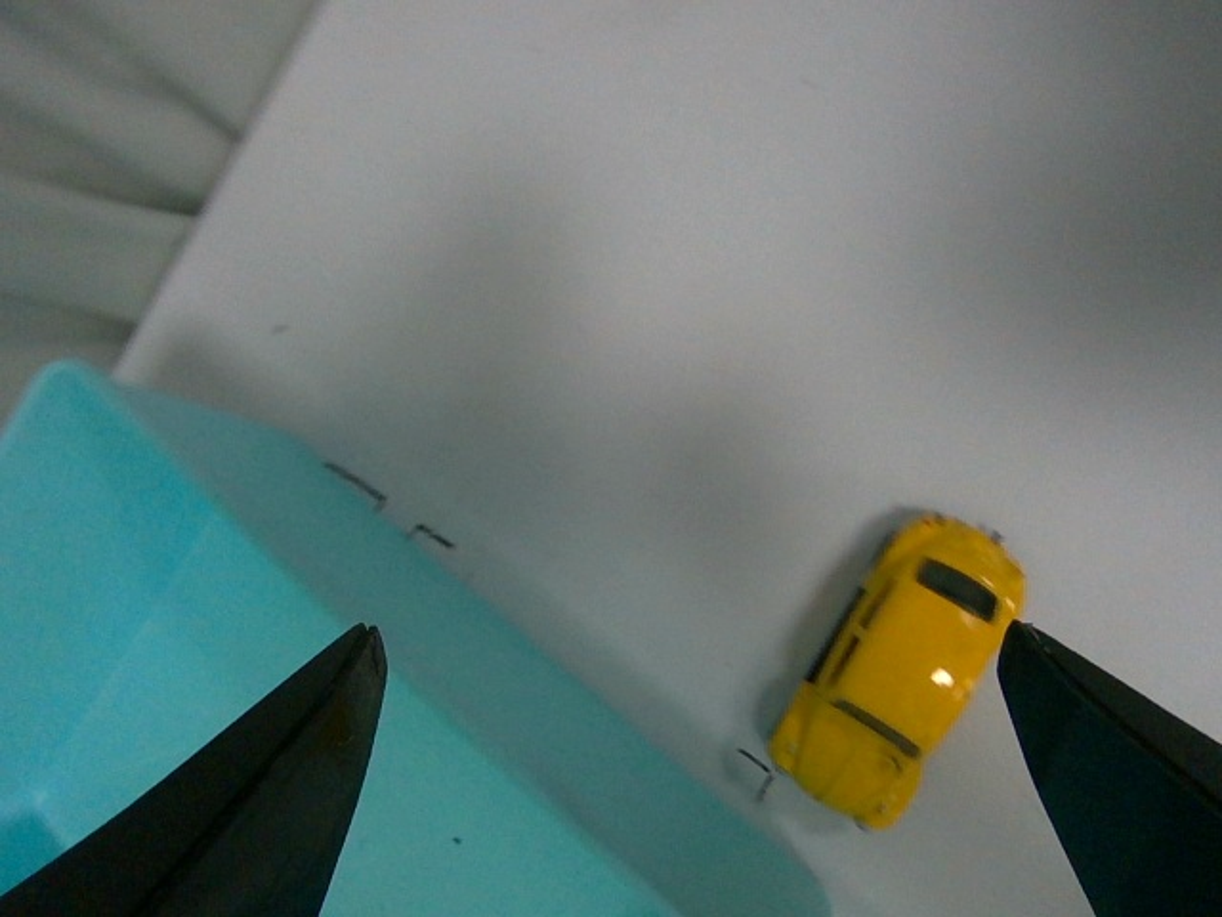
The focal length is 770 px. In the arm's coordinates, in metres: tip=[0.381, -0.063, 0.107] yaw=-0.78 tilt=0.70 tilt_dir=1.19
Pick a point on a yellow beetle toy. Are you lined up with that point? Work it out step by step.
Yellow beetle toy: at (904, 667)
Where the gripper would land, going straight down: (787, 586)
Error right in the image ≈ 0.037 m
Error up in the image ≈ -0.022 m
Image right, in the arm's axes = (cos(yaw), sin(yaw)) = (cos(-0.78), sin(-0.78)) = (0.711, -0.703)
Image up, in the arm's axes = (-sin(yaw), cos(yaw)) = (0.703, 0.711)
Move = error right × image right + error up × image up = 0.037 × (0.711, -0.703) + (-0.022) × (0.703, 0.711) = (0.011, -0.042) m
New position = tip + move = (0.381, -0.063) + (0.011, -0.042) = (0.392, -0.105) m
Length of the move = √(0.011² + (-0.042)²) = 0.043 m
Lined up (within 0.02 m)? 0.043 ≥ 0.02, so no
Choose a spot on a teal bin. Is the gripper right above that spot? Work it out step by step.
Teal bin: at (172, 631)
Where the gripper would land, going straight down: (787, 586)
Error right in the image ≈ -0.284 m
Error up in the image ≈ -0.030 m
Image right, in the arm's axes = (cos(yaw), sin(yaw)) = (cos(-0.78), sin(-0.78)) = (0.711, -0.703)
Image up, in the arm's axes = (-sin(yaw), cos(yaw)) = (0.703, 0.711)
Move = error right × image right + error up × image up = -0.284 × (0.711, -0.703) + (-0.030) × (0.703, 0.711) = (-0.223, 0.178) m
New position = tip + move = (0.381, -0.063) + (-0.223, 0.178) = (0.158, 0.115) m
Length of the move = √((-0.223)² + 0.178²) = 0.285 m
Lined up (within 0.02 m)? 0.285 ≥ 0.02, so no
